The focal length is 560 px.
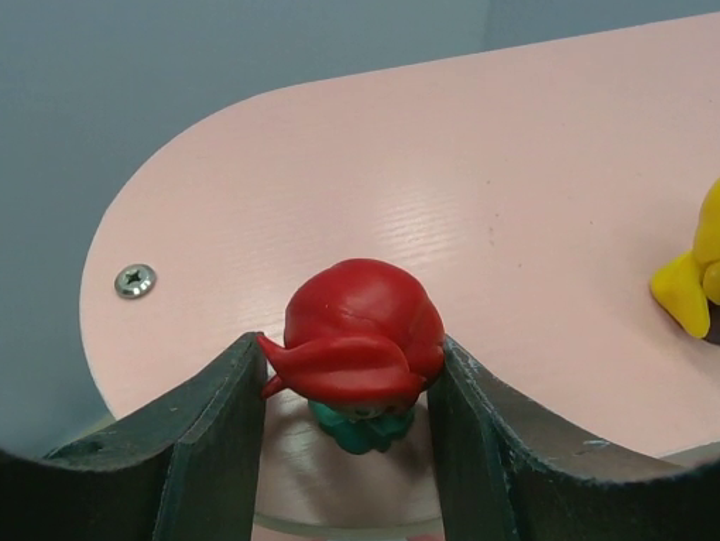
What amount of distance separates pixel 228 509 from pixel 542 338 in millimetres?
99

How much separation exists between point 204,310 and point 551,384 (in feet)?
0.335

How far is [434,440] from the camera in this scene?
0.132 m

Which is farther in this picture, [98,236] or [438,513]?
[98,236]

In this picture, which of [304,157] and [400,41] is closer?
[304,157]

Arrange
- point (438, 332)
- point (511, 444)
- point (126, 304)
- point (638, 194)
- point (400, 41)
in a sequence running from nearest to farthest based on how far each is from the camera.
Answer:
point (511, 444), point (438, 332), point (126, 304), point (638, 194), point (400, 41)

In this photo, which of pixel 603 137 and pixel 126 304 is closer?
pixel 126 304

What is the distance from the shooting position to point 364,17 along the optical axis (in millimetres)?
539

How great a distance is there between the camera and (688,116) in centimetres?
21.7

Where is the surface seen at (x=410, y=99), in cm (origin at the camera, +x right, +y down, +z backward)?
(2.1, -7.1, -23.0)

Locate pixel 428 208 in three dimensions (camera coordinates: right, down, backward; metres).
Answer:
(0.023, -0.021, -0.191)

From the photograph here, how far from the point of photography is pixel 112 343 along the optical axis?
0.531ft

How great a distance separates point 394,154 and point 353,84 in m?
0.049

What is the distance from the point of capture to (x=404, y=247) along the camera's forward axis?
0.591ft

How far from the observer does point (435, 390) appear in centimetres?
12.9

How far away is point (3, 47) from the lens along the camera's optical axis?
33.6 cm

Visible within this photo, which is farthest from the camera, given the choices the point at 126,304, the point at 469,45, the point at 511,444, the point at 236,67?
the point at 469,45

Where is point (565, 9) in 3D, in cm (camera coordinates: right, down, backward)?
(22.3, -28.4, -60.4)

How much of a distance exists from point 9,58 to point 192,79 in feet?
0.437

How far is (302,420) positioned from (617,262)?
0.353 feet

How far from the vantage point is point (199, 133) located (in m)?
0.222

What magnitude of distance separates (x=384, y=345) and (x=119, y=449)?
2.15 inches

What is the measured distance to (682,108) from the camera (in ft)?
0.722
